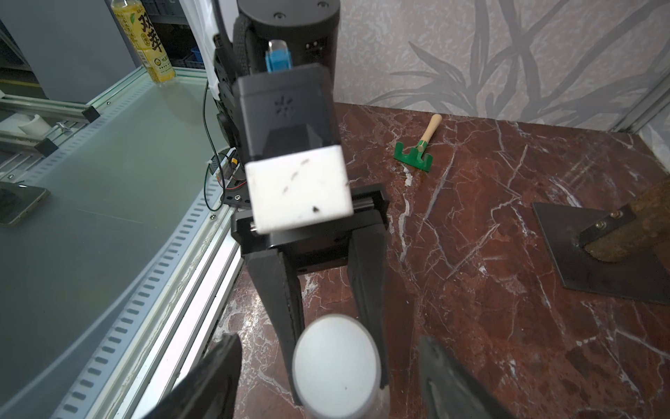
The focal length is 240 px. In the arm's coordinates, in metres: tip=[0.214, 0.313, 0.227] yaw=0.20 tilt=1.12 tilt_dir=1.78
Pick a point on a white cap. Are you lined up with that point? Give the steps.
White cap: pixel (336, 366)
Where the gripper would land if lowered straight down: (329, 351)
Gap right in the picture ≈ 0.003 m
Gap up in the picture ≈ -0.006 m
Picture right, in the arm's axes = (cos(yaw), sin(yaw)) = (cos(0.20), sin(0.20)) = (0.980, 0.199)
Picture up, in the arm's axes = (-sin(yaw), cos(yaw)) = (-0.199, 0.980)
Move = gap right * picture right + gap up * picture up = 0.003 * (0.980, 0.199) + (-0.006) * (-0.199, 0.980) = (0.004, -0.005) m
Goal = tip + move = (0.214, 0.313) + (0.004, -0.005) = (0.218, 0.308) m
Distance to move = sqrt(0.004^2 + (-0.005)^2) = 0.006 m
Lined up (within 0.02 m)? 0.006 < 0.02, so yes
